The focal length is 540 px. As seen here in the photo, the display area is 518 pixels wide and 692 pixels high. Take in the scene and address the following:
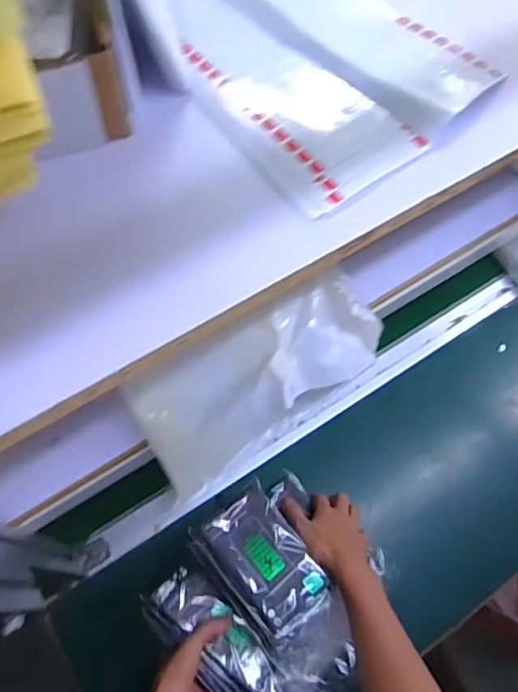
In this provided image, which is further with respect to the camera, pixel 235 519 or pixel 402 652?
pixel 235 519

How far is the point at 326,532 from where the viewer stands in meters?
0.61

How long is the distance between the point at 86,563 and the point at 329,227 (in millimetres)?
550

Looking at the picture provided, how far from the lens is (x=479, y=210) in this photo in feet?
2.07

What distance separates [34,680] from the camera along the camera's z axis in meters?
1.07

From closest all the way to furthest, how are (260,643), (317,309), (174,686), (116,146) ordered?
(116,146) → (317,309) → (174,686) → (260,643)

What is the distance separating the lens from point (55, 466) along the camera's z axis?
1.630 feet

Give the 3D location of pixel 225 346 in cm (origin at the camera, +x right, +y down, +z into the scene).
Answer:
(-2.8, 0.1, 44.4)

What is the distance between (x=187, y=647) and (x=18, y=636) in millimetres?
742

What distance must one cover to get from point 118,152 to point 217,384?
20.2 cm

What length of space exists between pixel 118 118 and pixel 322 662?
57.7 cm

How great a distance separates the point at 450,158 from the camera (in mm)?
329

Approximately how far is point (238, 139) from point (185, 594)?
1.552 feet

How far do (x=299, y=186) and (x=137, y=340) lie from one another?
12.8cm

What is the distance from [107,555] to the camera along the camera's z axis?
2.189 feet

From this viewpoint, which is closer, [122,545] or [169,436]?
[169,436]

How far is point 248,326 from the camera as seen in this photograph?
0.44 m

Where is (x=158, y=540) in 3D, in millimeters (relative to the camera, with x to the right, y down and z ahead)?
(-129, 250, 684)

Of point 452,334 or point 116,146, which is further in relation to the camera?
point 452,334

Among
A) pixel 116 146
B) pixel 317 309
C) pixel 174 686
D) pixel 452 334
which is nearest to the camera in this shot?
pixel 116 146

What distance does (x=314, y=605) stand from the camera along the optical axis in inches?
21.91

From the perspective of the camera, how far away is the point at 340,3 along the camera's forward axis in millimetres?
390

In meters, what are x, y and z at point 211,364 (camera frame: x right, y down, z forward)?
(-0.040, 0.016, 0.447)
